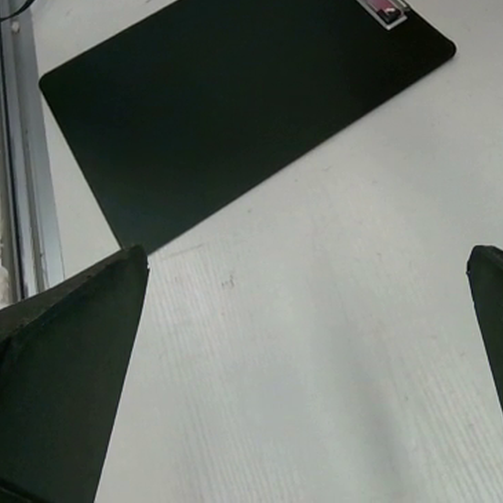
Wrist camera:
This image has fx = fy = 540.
The left/right gap between the gripper fingers and the black clipboard seen at [190, 106] measures 9.7 centimetres to the left.
Looking through the camera, the black clipboard seen at [190, 106] is about 45.0 centimetres away.
